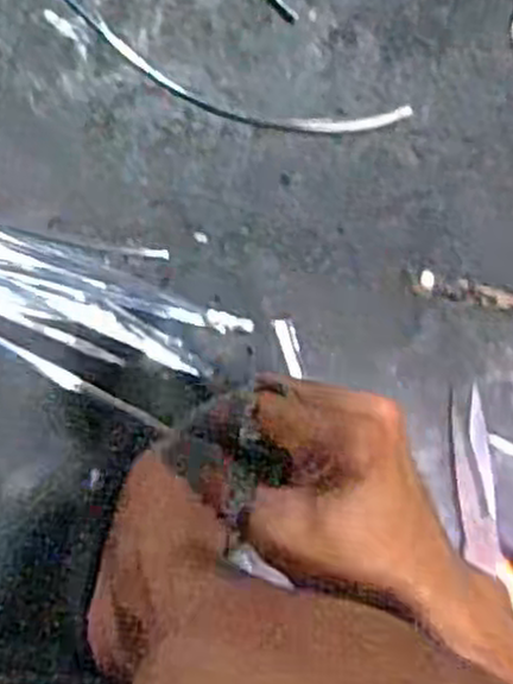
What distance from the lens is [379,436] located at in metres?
0.364

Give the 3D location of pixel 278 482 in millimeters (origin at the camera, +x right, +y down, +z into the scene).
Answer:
(8, 56, 375)

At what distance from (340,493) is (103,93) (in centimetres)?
33.1

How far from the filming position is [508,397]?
2.108ft

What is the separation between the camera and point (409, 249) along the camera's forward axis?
2.044ft

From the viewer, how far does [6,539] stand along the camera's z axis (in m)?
0.579

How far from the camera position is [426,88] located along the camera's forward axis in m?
0.602

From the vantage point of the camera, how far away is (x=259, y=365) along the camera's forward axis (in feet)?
2.021

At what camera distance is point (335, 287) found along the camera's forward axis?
0.622 metres

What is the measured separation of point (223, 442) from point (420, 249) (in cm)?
29.3

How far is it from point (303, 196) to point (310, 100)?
0.226 ft

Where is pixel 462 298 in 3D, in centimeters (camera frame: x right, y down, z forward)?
(14.6, -3.5, 63.1)

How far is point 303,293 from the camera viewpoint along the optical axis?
0.619 m

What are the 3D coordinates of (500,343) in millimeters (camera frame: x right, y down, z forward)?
(172, -3, 635)

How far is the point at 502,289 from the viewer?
629 mm
